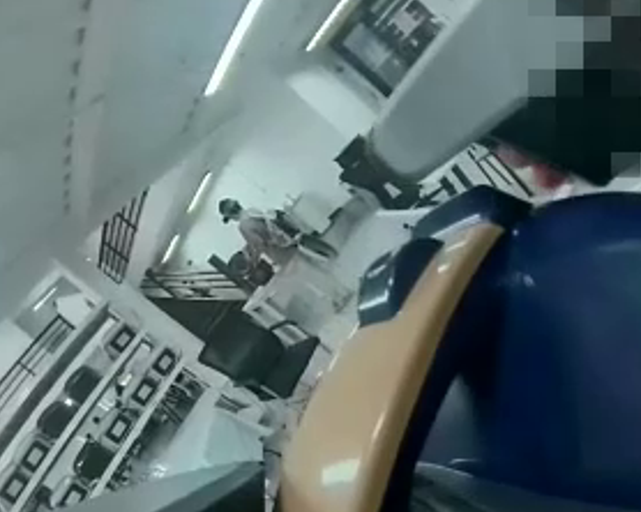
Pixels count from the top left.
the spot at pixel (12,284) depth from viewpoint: 2.56 m
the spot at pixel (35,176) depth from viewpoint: 2.29 m
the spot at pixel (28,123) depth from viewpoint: 1.87 m
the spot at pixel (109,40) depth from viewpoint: 1.87 m
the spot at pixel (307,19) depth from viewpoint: 4.91 m
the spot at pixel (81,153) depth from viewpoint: 2.58 m
